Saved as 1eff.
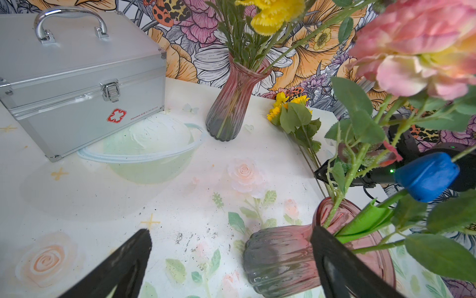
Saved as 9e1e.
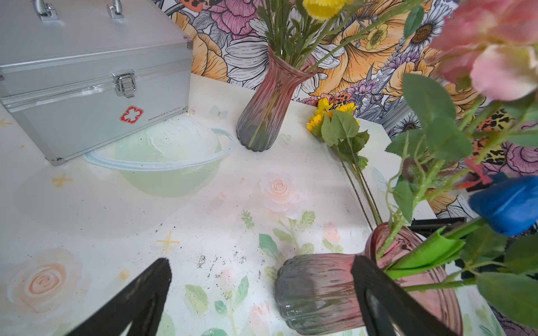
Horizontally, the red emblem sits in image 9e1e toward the left.
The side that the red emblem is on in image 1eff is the left.
